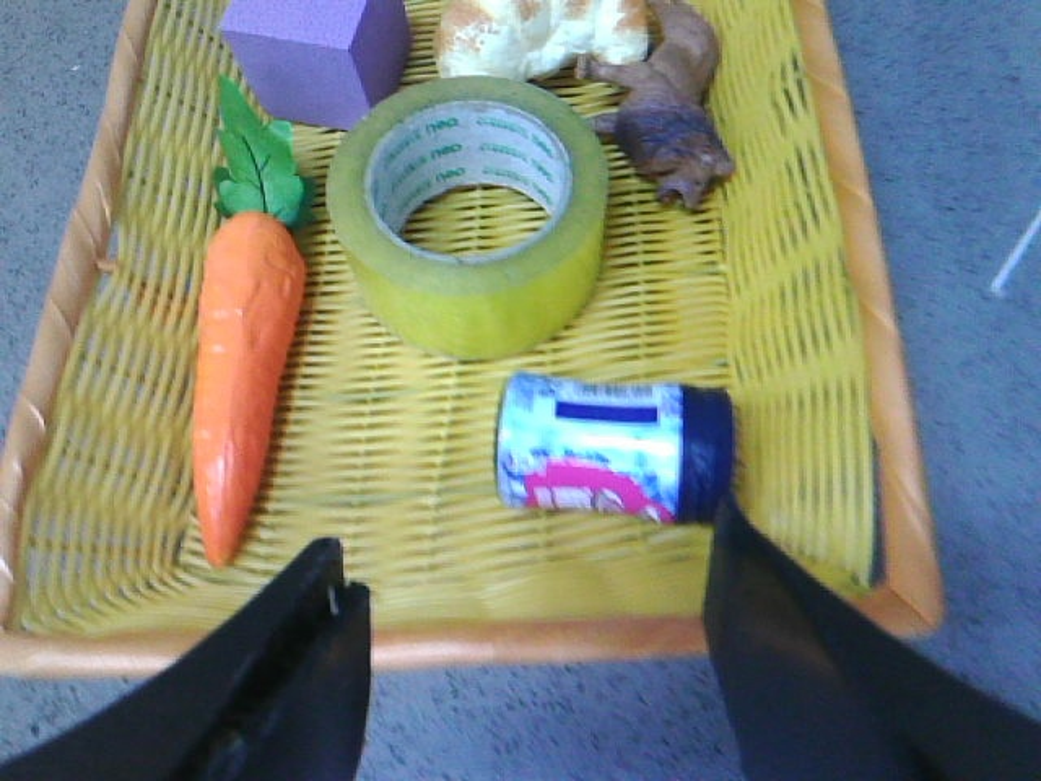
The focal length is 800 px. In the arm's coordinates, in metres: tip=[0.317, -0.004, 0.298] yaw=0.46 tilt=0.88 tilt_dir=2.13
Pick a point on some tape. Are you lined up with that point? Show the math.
Tape: pixel (464, 130)
Where the gripper would land if lowered straight down: (600, 725)
Offset right in the picture: about -0.042 m
Offset up in the picture: about 0.230 m
Picture right, in the arm's axes = (cos(yaw), sin(yaw)) = (cos(0.46), sin(0.46)) = (0.896, 0.444)
Picture up, in the arm's axes = (-sin(yaw), cos(yaw)) = (-0.444, 0.896)
Move = offset right * picture right + offset up * picture up = -0.042 * (0.896, 0.444) + 0.230 * (-0.444, 0.896) = (-0.140, 0.187) m
New position = tip + move = (0.317, -0.004) + (-0.140, 0.187) = (0.177, 0.183) m
Distance to move = sqrt((-0.140)^2 + 0.187^2) = 0.234 m
Lined up (within 0.02 m)? 0.234 >= 0.02, so no
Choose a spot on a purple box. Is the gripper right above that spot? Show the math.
Purple box: pixel (319, 61)
Where the gripper would land if lowered straight down: (600, 725)
Offset right in the picture: about -0.102 m
Offset up in the picture: about 0.258 m
Picture right, in the arm's axes = (cos(yaw), sin(yaw)) = (cos(0.46), sin(0.46)) = (0.896, 0.444)
Picture up, in the arm's axes = (-sin(yaw), cos(yaw)) = (-0.444, 0.896)
Move = offset right * picture right + offset up * picture up = -0.102 * (0.896, 0.444) + 0.258 * (-0.444, 0.896) = (-0.206, 0.186) m
New position = tip + move = (0.317, -0.004) + (-0.206, 0.186) = (0.111, 0.182) m
Distance to move = sqrt((-0.206)^2 + 0.186^2) = 0.278 m
Lined up (within 0.02 m)? 0.278 >= 0.02, so no
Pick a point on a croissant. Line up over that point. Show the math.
Croissant: pixel (511, 39)
Where the gripper would land if lowered straight down: (600, 725)
Offset right in the picture: about -0.021 m
Offset up in the picture: about 0.277 m
Picture right, in the arm's axes = (cos(yaw), sin(yaw)) = (cos(0.46), sin(0.46)) = (0.896, 0.444)
Picture up, in the arm's axes = (-sin(yaw), cos(yaw)) = (-0.444, 0.896)
Move = offset right * picture right + offset up * picture up = -0.021 * (0.896, 0.444) + 0.277 * (-0.444, 0.896) = (-0.142, 0.239) m
New position = tip + move = (0.317, -0.004) + (-0.142, 0.239) = (0.175, 0.235) m
Distance to move = sqrt((-0.142)^2 + 0.239^2) = 0.278 m
Lined up already (within 0.02 m)? 0.278 >= 0.02, so no
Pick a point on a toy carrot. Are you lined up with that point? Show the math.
Toy carrot: pixel (254, 269)
Where the gripper would land if lowered straight down: (600, 725)
Offset right in the picture: about -0.127 m
Offset up in the picture: about 0.167 m
Picture right, in the arm's axes = (cos(yaw), sin(yaw)) = (cos(0.46), sin(0.46)) = (0.896, 0.444)
Picture up, in the arm's axes = (-sin(yaw), cos(yaw)) = (-0.444, 0.896)
Move = offset right * picture right + offset up * picture up = -0.127 * (0.896, 0.444) + 0.167 * (-0.444, 0.896) = (-0.188, 0.093) m
New position = tip + move = (0.317, -0.004) + (-0.188, 0.093) = (0.129, 0.089) m
Distance to move = sqrt((-0.188)^2 + 0.093^2) = 0.210 m
Lined up (within 0.02 m)? 0.210 >= 0.02, so no
